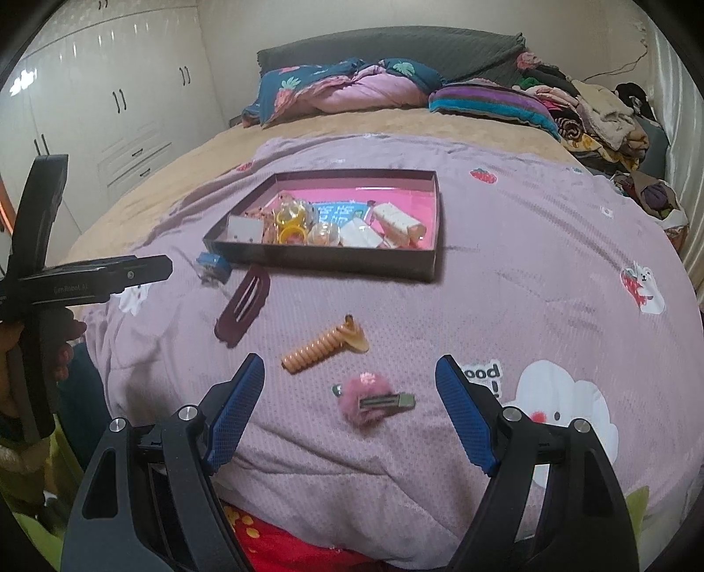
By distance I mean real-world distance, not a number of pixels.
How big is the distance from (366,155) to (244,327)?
487 millimetres

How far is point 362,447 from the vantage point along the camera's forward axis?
174mm

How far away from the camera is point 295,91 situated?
1086mm

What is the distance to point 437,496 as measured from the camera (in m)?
0.145

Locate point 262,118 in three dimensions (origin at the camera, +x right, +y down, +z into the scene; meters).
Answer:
(-0.483, -0.950, 1.232)

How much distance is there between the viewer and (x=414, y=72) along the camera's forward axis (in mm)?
997

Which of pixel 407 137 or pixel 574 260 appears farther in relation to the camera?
pixel 407 137

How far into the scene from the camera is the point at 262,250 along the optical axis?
1.016 feet

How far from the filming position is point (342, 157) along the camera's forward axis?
0.573m

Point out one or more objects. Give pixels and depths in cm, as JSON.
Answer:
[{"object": "orange spiral clip", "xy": [323, 347], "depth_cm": 23.1}, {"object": "maroon hair clip", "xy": [243, 305], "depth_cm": 27.5}, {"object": "pink fluffy clip", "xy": [372, 399], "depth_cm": 17.5}]

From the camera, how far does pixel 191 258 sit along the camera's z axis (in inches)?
14.26

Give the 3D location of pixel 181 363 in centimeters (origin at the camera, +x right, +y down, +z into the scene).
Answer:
(-17.8, 7.9, 23.9)

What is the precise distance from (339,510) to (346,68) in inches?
64.00

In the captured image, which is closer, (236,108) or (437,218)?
(437,218)

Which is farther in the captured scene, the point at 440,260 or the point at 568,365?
the point at 440,260

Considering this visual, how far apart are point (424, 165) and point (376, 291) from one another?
36.6 centimetres

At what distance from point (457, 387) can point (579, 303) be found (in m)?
0.252

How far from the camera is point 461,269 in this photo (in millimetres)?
283
